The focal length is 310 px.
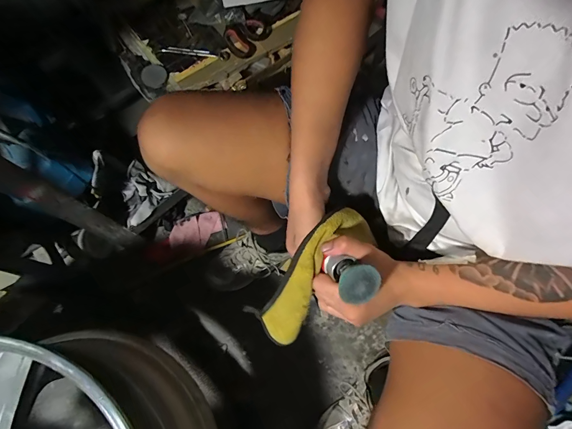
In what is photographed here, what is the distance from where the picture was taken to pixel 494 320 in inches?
13.45

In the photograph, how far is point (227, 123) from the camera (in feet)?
1.295

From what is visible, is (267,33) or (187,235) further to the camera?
(187,235)

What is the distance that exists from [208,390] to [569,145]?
68.3 cm

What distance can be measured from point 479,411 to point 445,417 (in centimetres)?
3.2

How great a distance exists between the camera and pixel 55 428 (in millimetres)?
557

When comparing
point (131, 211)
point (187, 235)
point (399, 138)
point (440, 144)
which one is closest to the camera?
point (440, 144)

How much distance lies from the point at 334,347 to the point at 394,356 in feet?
1.327

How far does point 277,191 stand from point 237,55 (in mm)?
355

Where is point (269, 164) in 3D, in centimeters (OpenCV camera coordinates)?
(-2.3, -6.7, 41.9)

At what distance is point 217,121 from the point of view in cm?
39.2

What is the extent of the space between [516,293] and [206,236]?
0.706m

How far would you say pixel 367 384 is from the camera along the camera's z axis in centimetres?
63.1

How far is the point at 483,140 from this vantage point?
0.856 ft

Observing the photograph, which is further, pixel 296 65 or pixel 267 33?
pixel 267 33

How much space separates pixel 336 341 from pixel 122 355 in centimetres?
46.9

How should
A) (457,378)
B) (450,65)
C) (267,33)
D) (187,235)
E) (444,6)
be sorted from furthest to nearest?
(187,235)
(267,33)
(457,378)
(450,65)
(444,6)

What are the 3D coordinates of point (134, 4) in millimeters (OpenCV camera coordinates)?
(-320, -444, 660)

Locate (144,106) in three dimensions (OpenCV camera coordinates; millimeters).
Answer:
(-475, -364, 1051)

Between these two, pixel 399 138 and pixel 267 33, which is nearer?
pixel 399 138

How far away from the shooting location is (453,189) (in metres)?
0.297

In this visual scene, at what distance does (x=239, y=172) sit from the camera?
1.348ft

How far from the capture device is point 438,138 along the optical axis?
0.888ft
